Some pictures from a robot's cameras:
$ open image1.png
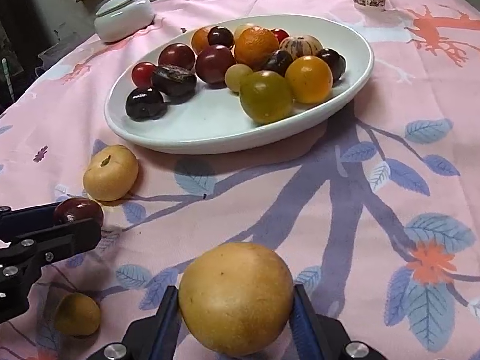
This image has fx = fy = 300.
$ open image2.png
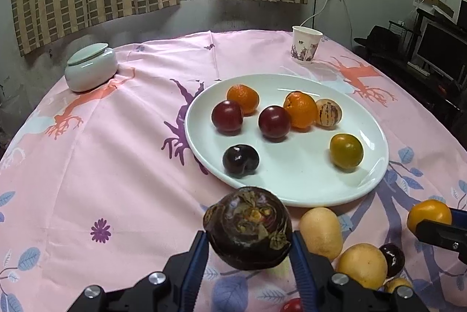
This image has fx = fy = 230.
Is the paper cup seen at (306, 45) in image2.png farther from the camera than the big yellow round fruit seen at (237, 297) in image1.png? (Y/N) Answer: Y.
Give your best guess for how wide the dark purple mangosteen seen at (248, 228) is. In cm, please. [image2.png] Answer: 4.2
